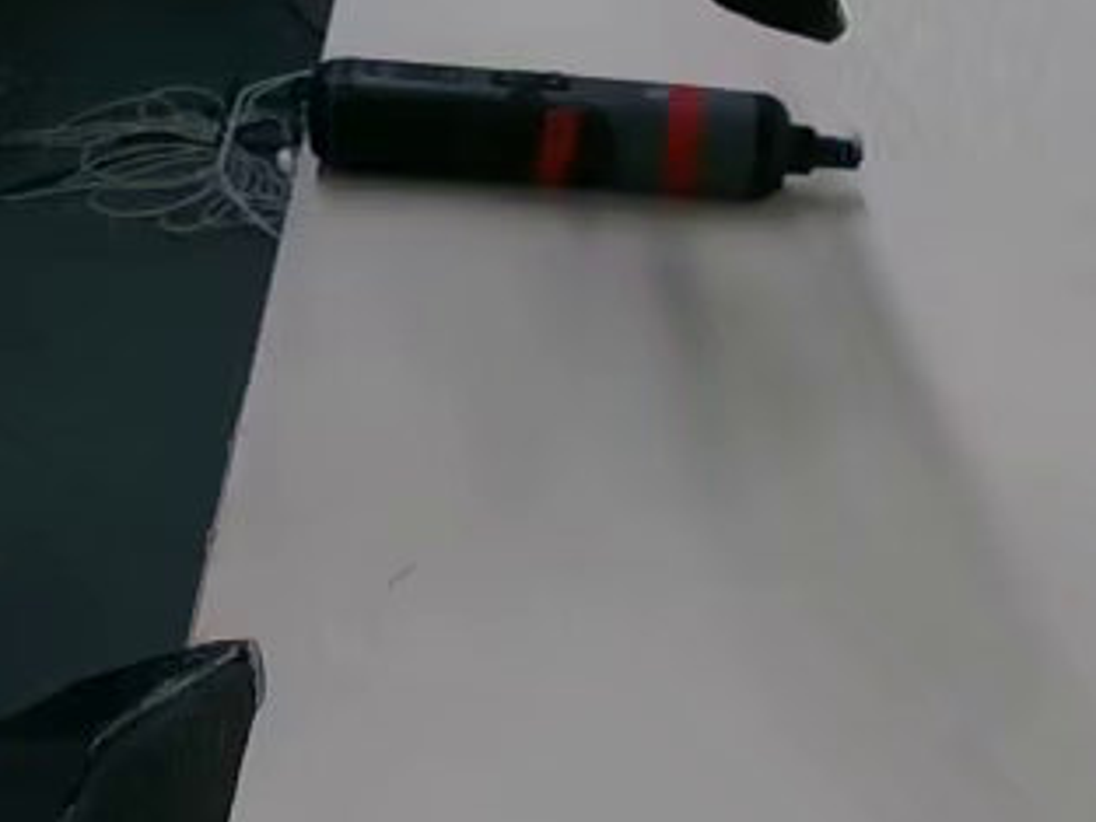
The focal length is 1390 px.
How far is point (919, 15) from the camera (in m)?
0.538
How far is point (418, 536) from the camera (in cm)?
32.7
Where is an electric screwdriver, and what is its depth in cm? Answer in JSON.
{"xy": [383, 117], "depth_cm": 41.1}
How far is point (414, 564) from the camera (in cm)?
32.2
